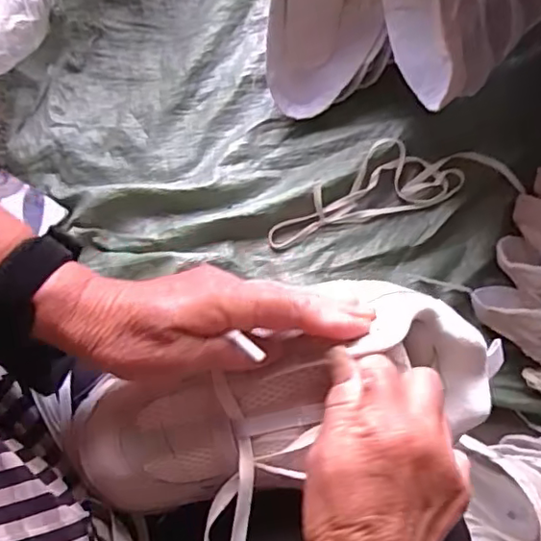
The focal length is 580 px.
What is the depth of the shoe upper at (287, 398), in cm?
34.1
